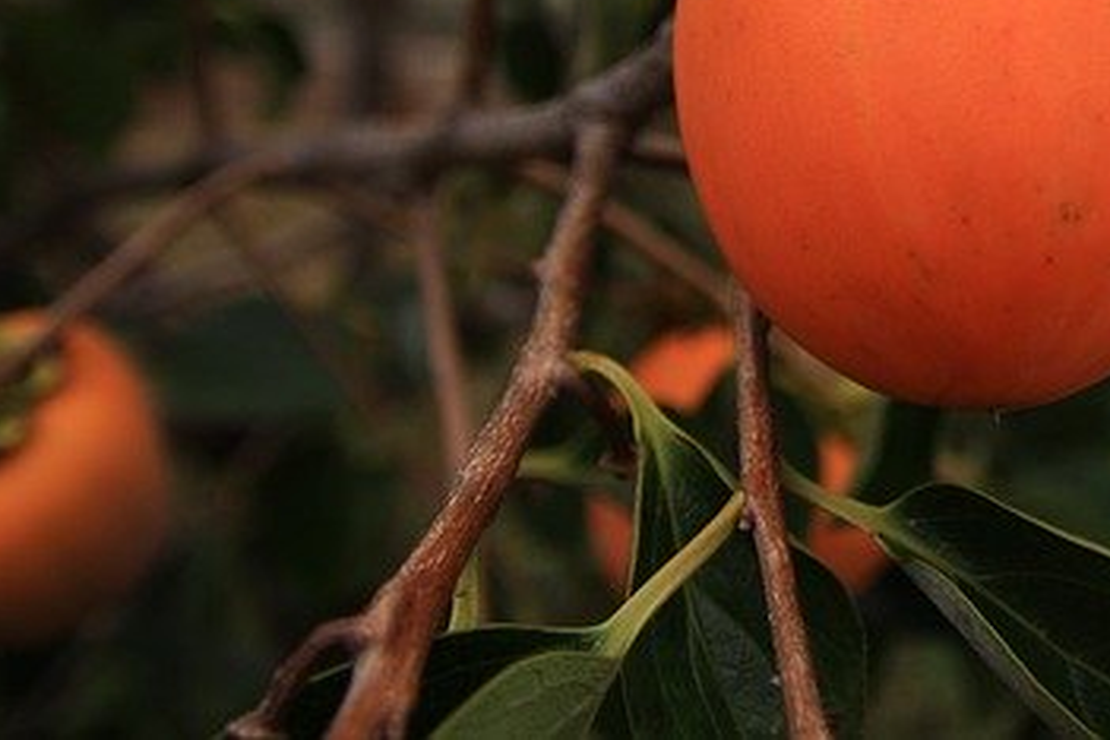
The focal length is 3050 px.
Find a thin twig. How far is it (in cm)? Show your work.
Location: (441, 336)
Edges: (425, 197), (456, 479)
Apparent size = √((456 − 425)² + (479 − 197)²) = 284 px
Actual size ≈ 4.4 cm
Depth = focal length × actual size / apparent size = 3050 × 4.4 / 284 = 47.3 cm
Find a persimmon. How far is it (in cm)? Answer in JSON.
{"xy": [985, 80], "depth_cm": 33.0}
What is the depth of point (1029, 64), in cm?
33.0
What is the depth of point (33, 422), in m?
0.616
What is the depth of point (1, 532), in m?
0.601
